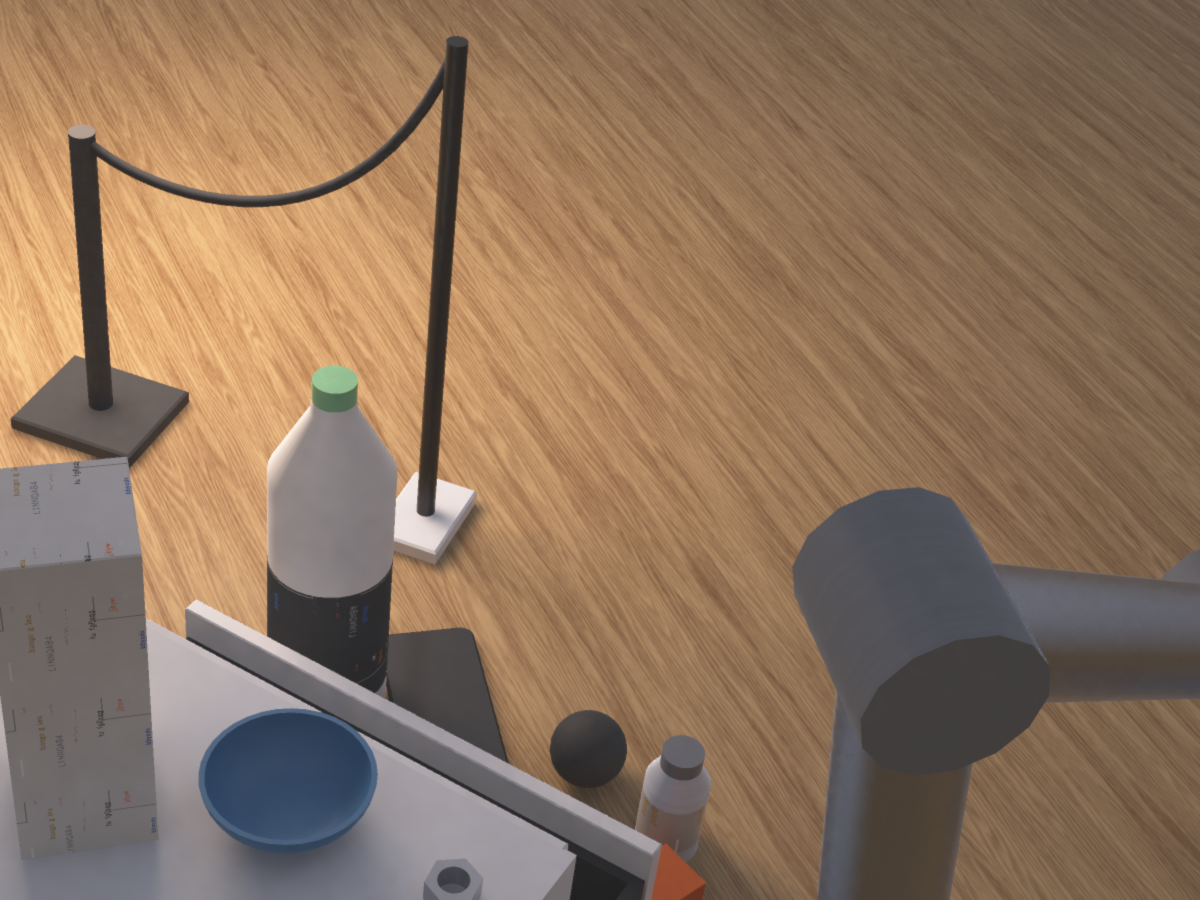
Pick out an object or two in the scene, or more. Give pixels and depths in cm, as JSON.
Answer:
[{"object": "bottle", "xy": [675, 796], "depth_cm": 133.9}, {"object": "box", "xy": [75, 658], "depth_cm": 88.5}]

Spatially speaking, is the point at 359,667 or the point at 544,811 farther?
the point at 359,667

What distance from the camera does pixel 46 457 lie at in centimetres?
164.5

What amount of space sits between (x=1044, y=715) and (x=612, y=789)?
36.2 centimetres

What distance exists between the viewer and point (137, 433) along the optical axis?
1659 mm

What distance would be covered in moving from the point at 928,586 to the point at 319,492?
0.678 m

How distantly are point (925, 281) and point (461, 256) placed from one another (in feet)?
1.567

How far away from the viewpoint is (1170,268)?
2069 mm

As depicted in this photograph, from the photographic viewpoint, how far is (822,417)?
1804 mm

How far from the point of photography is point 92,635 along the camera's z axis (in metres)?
0.879

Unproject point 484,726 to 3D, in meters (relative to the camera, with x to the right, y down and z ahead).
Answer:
(-0.087, 0.207, 1.455)

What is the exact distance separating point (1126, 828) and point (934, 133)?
3.335 ft

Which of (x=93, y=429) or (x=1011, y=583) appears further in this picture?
(x=93, y=429)

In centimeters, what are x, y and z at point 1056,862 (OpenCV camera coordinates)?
(33.5, 30.3, 142.4)

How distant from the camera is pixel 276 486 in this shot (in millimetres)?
1295

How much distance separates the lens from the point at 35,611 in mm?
860

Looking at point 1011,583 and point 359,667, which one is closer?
point 1011,583

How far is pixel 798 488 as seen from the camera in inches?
67.76
